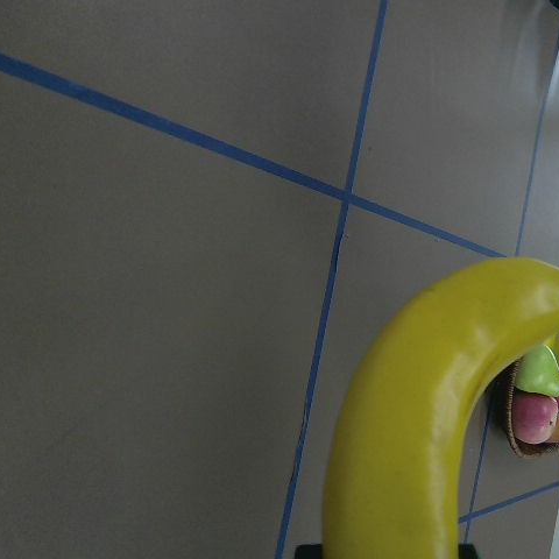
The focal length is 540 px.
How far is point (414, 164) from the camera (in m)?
0.623
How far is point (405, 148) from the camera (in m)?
0.608
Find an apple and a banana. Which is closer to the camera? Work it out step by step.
Apple: at (532, 410), depth ≈ 81.3 cm
Banana: at (424, 373), depth ≈ 14.9 cm
Comparison: 14.9 < 81.3
Closer to the camera: banana
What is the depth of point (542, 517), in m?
1.053
